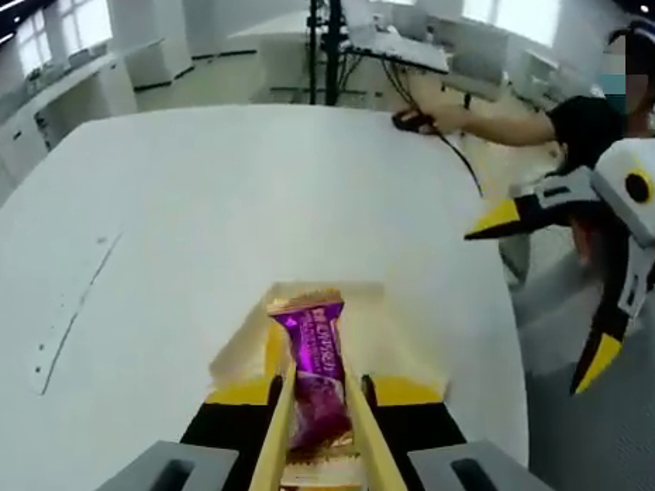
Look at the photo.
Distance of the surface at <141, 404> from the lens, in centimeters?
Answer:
Around 23.4 centimeters.
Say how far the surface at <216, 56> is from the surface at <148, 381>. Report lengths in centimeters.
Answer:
Around 485.1 centimeters.
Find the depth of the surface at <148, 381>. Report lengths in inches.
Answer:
Around 9.9 inches.
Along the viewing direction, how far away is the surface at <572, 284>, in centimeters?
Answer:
Around 26.0 centimeters.
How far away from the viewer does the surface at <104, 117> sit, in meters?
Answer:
Around 2.000 meters.
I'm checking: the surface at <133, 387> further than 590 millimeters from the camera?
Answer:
No.
